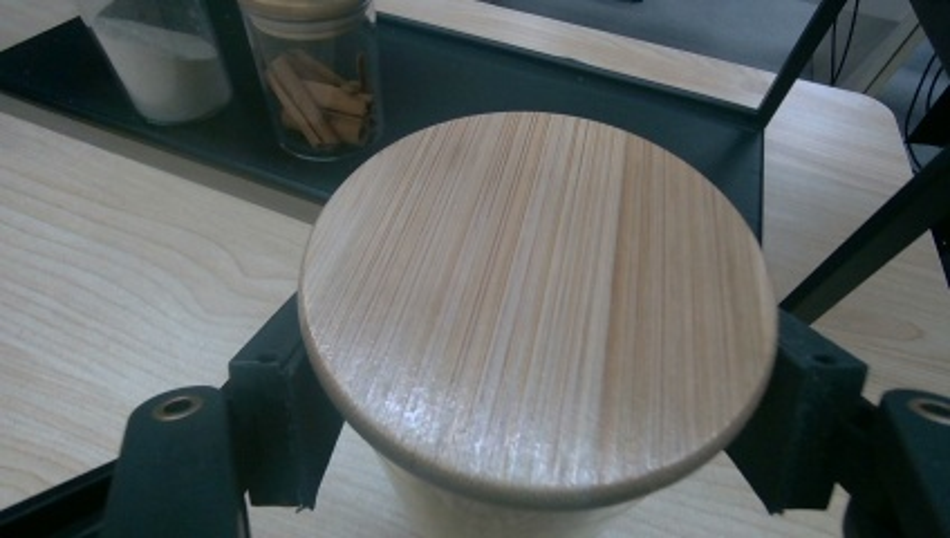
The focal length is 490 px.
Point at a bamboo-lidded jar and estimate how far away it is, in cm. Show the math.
Location: (538, 303)
Edge pixels: (299, 311), (776, 311)
Apparent size = 776 - 299 = 477 px
Physical size ≈ 6.8 cm
Depth = focal length · physical size / apparent size = 490 · 6.8 / 477 = 7.0 cm
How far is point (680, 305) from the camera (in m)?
0.07
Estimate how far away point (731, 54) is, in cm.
169.0
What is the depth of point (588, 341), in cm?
6.5
